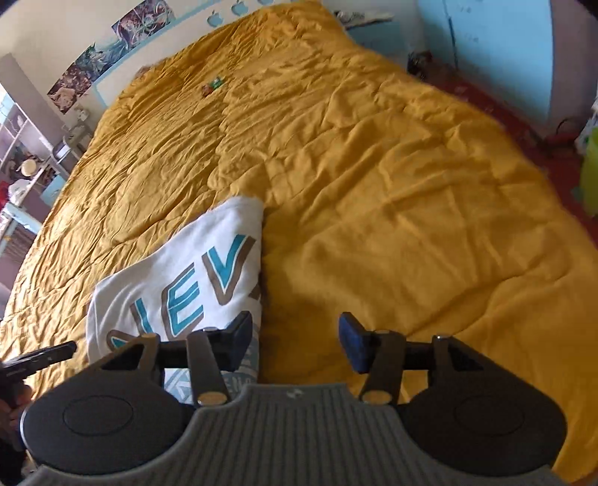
Q: Now determine: the spot at column 71, row 243 or the spot at column 396, row 263, which is farther from the camera?
A: The spot at column 71, row 243
Q: Now determine: the spot at column 336, row 161 or the spot at column 206, row 286, which is farther from the camera?
A: The spot at column 336, row 161
Q: Now determine: the spot at column 462, row 378 or the spot at column 168, row 108, which is farther from the camera?
A: The spot at column 168, row 108
Q: Would you say the spot at column 322, row 362 sits under 0.1 meters away from the camera? Write 1 for yes and 0 for no.
A: 0
